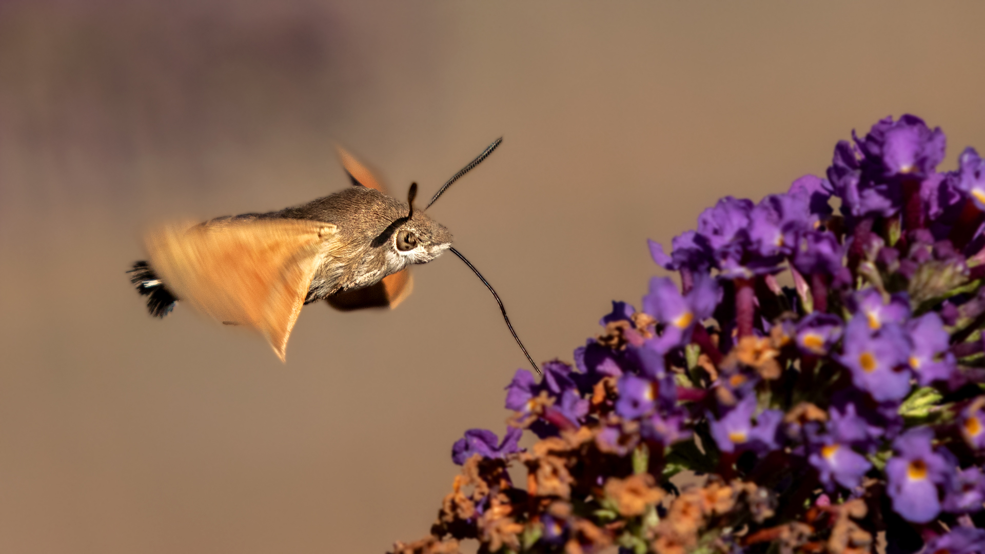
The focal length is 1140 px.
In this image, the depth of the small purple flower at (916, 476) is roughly 13.4 cm.
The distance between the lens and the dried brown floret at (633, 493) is 13.8 cm.
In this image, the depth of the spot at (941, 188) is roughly 14.7 cm.
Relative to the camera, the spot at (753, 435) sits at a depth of 13.5 cm.
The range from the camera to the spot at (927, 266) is 14.1 cm.
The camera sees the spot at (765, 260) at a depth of 14.4 cm.
